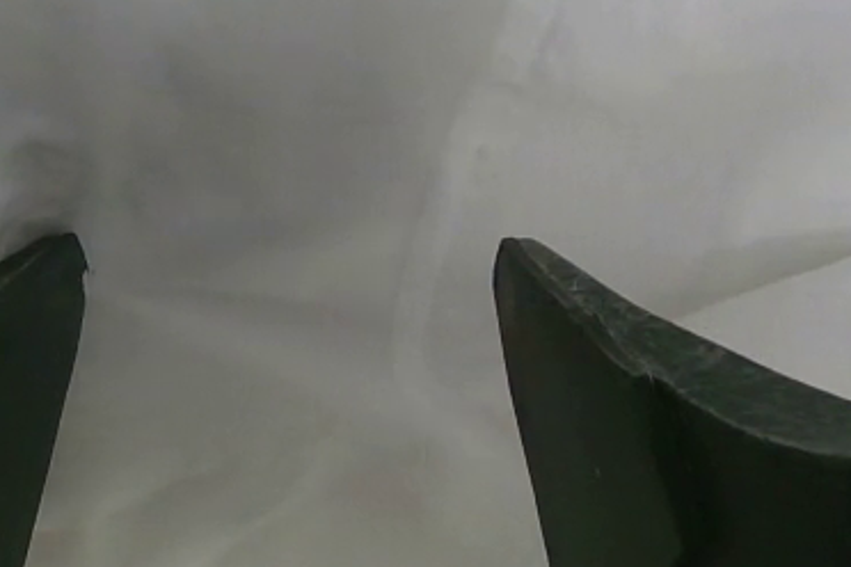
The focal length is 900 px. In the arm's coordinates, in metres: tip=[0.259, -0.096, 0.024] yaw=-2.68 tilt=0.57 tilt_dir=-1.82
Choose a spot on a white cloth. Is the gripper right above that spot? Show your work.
White cloth: at (268, 51)
Where the gripper would land: (266, 225)
Error right in the image ≈ 0.000 m
Error up in the image ≈ 0.032 m
Image right, in the arm's axes = (cos(yaw), sin(yaw)) = (cos(-2.68), sin(-2.68)) = (-0.895, -0.445)
Image up, in the arm's axes = (-sin(yaw), cos(yaw)) = (0.445, -0.895)
Move = error right × image right + error up × image up = 0.000 × (-0.895, -0.445) + 0.032 × (0.445, -0.895) = (0.014, -0.029) m
Target = tip + move = (0.259, -0.096) + (0.014, -0.029) = (0.273, -0.125) m
Length of the move = √(0.014² + (-0.029)²) = 0.032 m
Lined up (within 0.02 m)? 0.032 ≥ 0.02, so no
